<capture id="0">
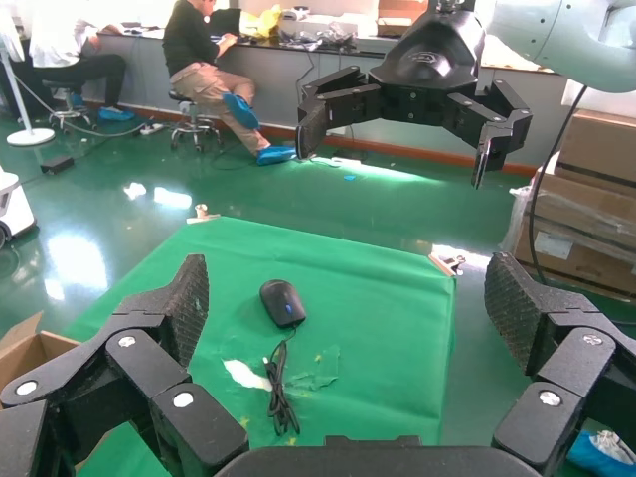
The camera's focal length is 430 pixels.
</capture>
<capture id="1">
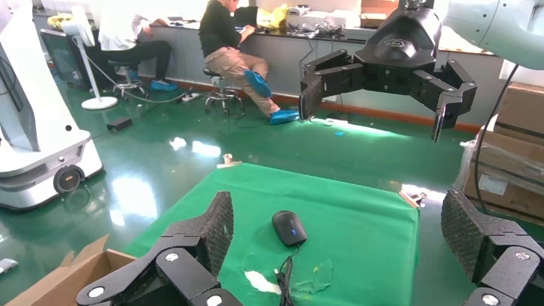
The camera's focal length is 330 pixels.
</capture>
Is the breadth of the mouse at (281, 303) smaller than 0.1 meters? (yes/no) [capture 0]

Yes

